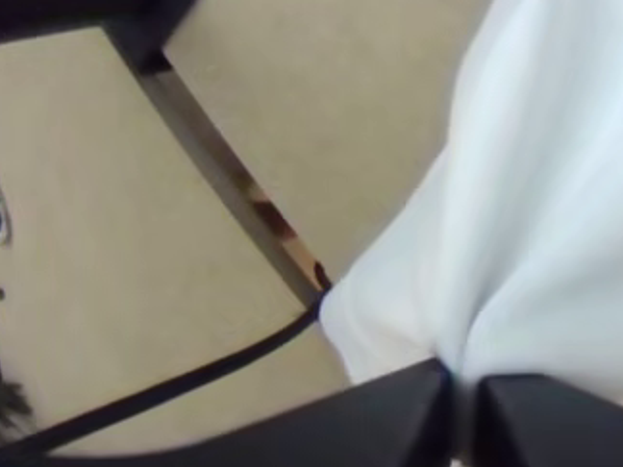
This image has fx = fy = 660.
Query: how much further back is the spot at pixel x=31, y=296 compared to the spot at pixel x=560, y=170
Options: 723 millimeters | 271 millimeters | 442 millimeters
Result: 271 millimeters
Query: I want to know how far the spot at pixel x=327, y=204 is from the camera.
Options: 129 millimeters | 420 millimeters | 233 millimeters
Result: 233 millimeters
Query: What distance separates the spot at pixel x=250, y=93 from the camera?
Options: 235 millimeters | 949 millimeters | 472 millimeters | 1909 millimeters
Result: 235 millimeters
Query: Give me the range from the camera to the spot at pixel x=598, y=431.
Options: 99 millimeters | 163 millimeters | 61 millimeters
Result: 61 millimeters
Query: Is the spot at pixel x=483, y=212 less than 80 millimeters from the camera?
Options: Yes | No
Result: No
Query: Looking at this photo, what's the depth of the spot at pixel x=402, y=148?
Options: 961 millimeters | 449 millimeters | 210 millimeters
Result: 210 millimeters
Query: What distance separates the spot at pixel x=598, y=431 from the spot at pixel x=31, y=296?
Options: 193 millimeters | 376 millimeters
Result: 376 millimeters
Query: Give an estimate of the distance between the spot at pixel x=402, y=148 and the spot at pixel x=560, y=170.
Options: 174 millimeters | 105 millimeters | 288 millimeters
Result: 105 millimeters
